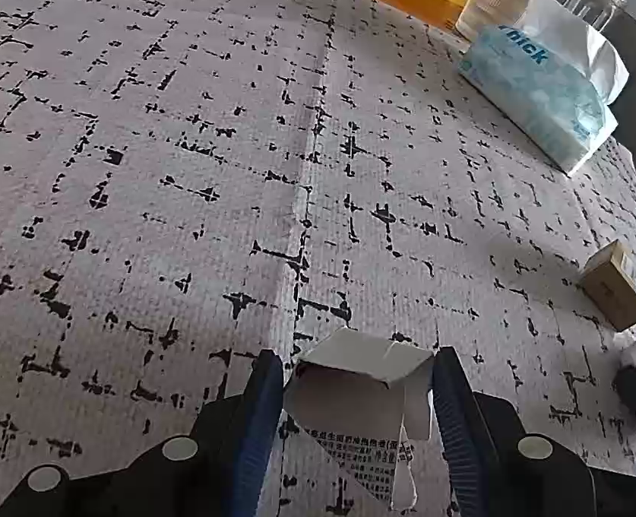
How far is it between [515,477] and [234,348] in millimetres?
101

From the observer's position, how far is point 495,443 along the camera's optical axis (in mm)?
80

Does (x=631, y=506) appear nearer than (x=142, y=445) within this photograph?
Yes

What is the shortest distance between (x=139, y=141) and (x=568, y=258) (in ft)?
0.84

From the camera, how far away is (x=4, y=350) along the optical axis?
0.380ft

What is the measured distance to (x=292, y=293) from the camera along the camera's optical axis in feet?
0.57

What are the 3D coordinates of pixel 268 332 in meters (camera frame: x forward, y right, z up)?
(0.159, -0.017, -0.025)

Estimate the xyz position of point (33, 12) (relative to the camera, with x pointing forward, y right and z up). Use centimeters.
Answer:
(21.0, -17.2, 14.1)

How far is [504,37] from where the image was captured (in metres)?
0.34

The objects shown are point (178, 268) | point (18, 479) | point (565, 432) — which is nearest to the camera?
point (18, 479)

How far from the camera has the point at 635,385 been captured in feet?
0.65

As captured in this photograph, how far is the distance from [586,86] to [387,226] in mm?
262

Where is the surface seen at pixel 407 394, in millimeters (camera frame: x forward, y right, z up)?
(119, 23, -36)

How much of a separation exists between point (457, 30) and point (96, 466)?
0.54 m

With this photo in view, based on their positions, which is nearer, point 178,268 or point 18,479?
point 18,479

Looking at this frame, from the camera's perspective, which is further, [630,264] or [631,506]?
[630,264]

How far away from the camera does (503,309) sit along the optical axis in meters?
0.21

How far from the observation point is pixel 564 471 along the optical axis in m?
0.07

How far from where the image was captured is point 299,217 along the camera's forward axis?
0.647 feet

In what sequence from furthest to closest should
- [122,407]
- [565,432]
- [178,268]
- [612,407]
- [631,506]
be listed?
[612,407] > [565,432] > [178,268] > [122,407] > [631,506]

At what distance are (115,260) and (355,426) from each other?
9.6cm

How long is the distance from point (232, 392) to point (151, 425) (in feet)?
0.09

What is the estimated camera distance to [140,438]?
120 millimetres
